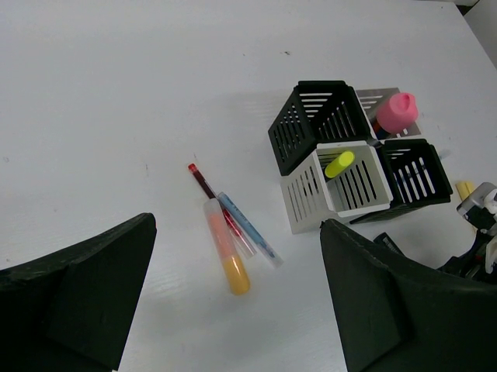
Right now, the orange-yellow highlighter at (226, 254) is twenty-two centimetres from the gripper tips.
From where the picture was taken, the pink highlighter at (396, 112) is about thirty-seven centimetres away.
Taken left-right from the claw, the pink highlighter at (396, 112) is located eighteen centimetres to the right.
